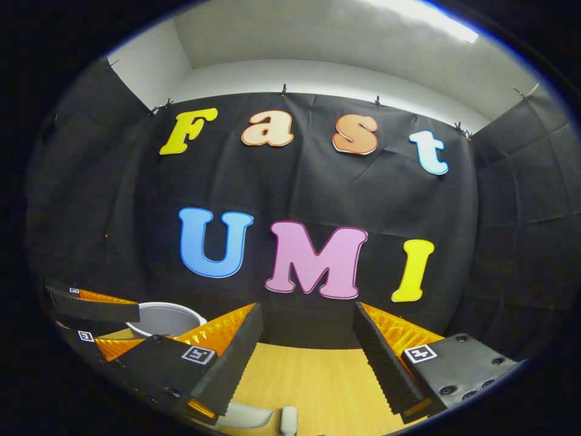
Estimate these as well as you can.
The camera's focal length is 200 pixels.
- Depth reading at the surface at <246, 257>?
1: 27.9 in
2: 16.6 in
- 2
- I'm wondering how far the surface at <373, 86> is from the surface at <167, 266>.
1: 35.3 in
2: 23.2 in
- 1
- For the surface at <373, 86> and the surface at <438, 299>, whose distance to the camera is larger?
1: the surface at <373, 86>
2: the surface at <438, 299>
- 1
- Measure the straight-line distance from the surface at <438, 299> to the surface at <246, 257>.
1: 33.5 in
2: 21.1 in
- 2
